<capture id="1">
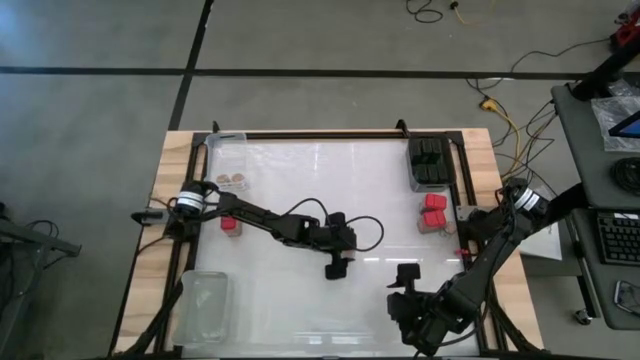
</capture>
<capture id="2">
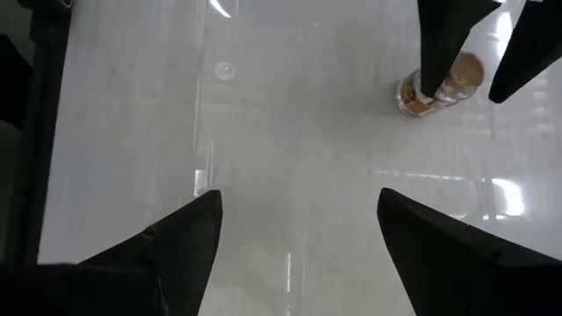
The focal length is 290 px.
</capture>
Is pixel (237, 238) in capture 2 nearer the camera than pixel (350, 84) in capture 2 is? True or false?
true

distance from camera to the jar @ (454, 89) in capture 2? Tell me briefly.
0.210 metres.

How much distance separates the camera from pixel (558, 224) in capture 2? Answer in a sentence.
The depth is 0.276 metres.

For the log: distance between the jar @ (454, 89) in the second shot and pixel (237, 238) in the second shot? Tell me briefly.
Straight line: 0.195 metres.

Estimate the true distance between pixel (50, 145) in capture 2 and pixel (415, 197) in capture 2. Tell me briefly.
Around 0.285 metres, point to point.

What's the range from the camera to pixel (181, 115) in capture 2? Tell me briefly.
0.217 metres, roughly.

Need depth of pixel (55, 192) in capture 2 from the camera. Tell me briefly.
About 0.192 metres from the camera.

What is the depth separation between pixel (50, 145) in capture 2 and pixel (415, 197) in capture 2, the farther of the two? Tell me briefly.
0.053 metres, approximately.

